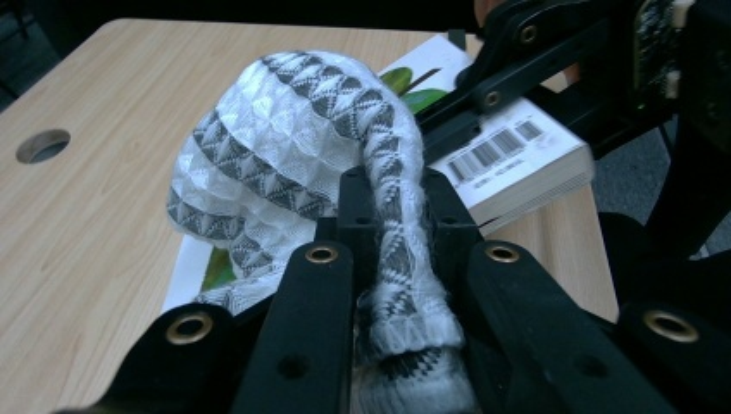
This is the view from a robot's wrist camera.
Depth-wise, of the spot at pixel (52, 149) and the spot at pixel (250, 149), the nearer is the spot at pixel (250, 149).
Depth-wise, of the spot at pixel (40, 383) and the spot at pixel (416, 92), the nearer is the spot at pixel (416, 92).
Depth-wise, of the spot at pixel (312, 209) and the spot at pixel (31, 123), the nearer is the spot at pixel (312, 209).
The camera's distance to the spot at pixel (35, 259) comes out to 29.0 cm.
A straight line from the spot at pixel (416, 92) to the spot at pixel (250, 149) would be 9.1 cm long.
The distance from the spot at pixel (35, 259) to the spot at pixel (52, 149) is 13.5 cm.
